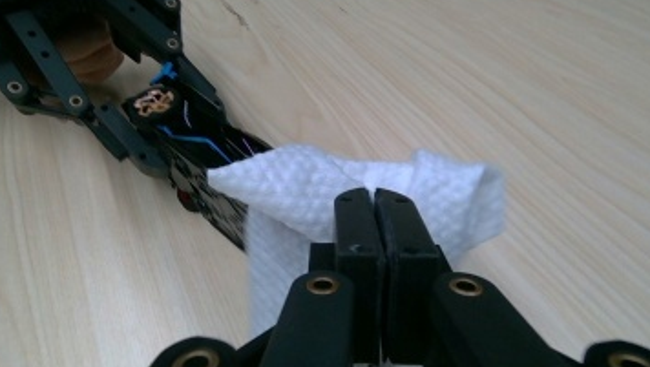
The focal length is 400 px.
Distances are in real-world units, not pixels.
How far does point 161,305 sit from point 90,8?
0.149 meters

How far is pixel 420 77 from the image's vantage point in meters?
0.277

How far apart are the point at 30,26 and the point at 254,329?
6.40 inches

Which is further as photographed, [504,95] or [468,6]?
[468,6]

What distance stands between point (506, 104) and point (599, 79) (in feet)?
0.244

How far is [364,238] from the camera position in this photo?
79 mm

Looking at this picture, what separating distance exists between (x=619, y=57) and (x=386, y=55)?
0.549 feet

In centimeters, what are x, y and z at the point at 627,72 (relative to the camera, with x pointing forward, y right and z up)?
(27.1, 20.9, 7.7)

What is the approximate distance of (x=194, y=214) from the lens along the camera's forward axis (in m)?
0.209

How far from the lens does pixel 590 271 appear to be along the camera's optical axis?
17.8 centimetres

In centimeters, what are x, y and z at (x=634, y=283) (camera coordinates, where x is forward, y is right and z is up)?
(17.3, 13.8, -4.5)

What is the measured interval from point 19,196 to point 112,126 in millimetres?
93

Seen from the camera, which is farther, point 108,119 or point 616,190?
point 616,190

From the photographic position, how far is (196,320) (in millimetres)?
172

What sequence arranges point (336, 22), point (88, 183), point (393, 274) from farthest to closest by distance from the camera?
point (336, 22), point (88, 183), point (393, 274)

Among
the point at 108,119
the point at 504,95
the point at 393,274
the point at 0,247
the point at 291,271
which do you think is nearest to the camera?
the point at 393,274

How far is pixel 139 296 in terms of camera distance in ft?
0.590

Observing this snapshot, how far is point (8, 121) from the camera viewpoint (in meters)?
0.264

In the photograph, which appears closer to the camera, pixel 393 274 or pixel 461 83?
pixel 393 274

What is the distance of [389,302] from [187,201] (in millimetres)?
153

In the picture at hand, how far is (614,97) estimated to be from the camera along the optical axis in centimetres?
25.4

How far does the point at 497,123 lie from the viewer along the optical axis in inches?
9.57

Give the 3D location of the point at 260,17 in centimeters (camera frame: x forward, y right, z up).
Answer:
(34.0, -5.5, 14.1)
